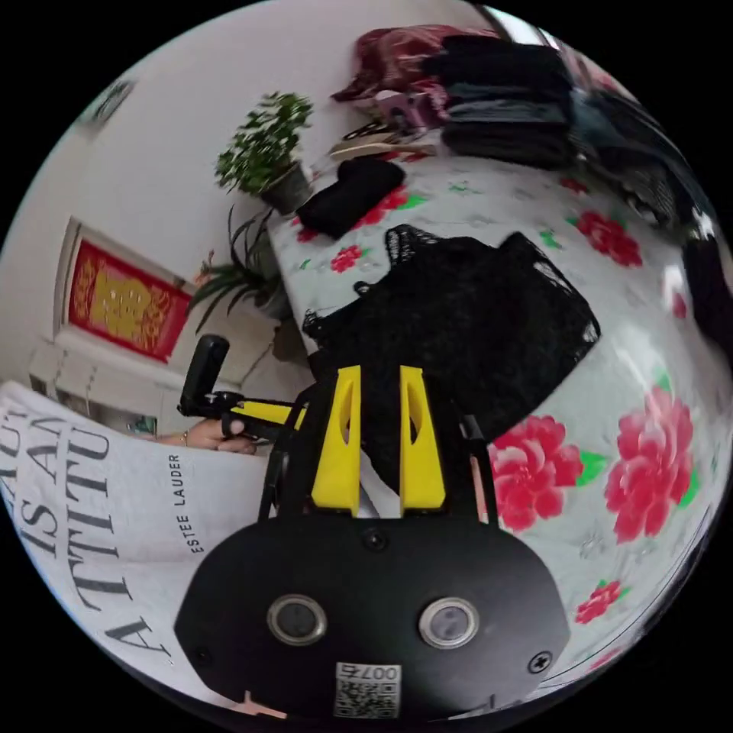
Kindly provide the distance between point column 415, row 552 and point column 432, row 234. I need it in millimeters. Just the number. 412
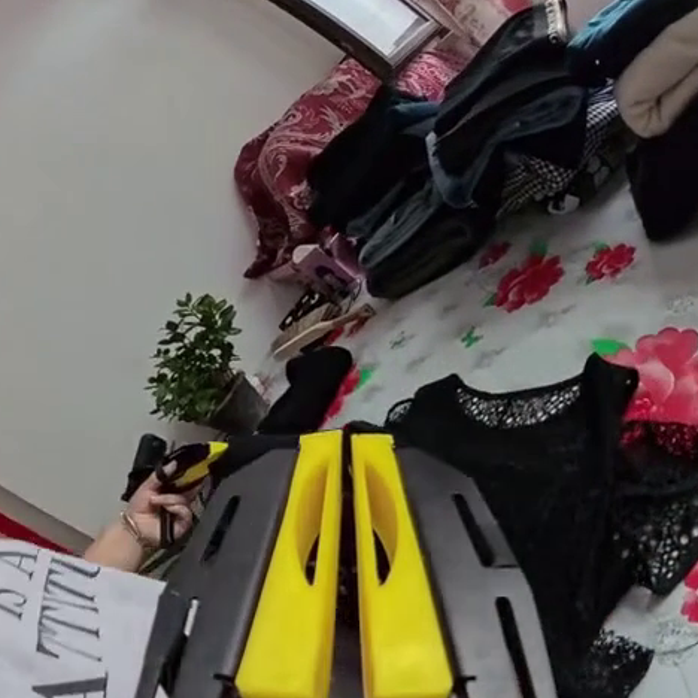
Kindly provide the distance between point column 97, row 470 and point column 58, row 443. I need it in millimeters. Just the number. 184
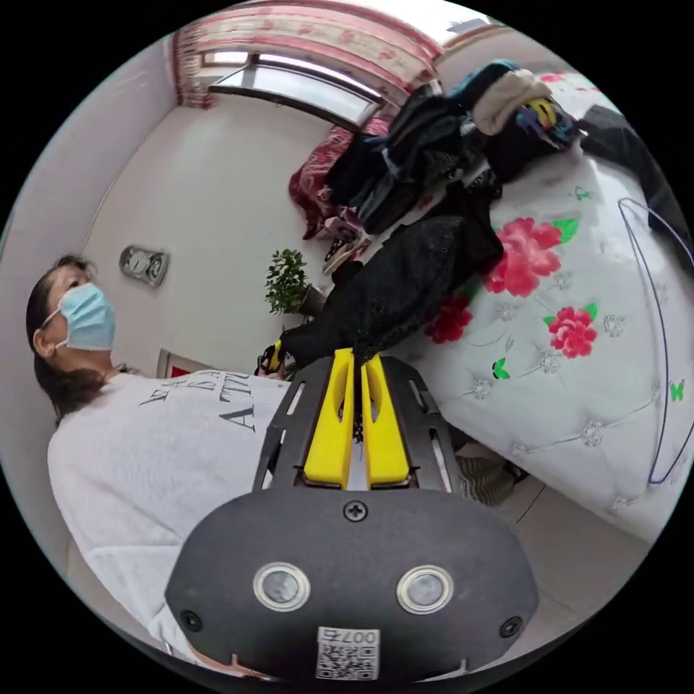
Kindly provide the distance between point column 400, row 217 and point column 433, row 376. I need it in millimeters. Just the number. 761
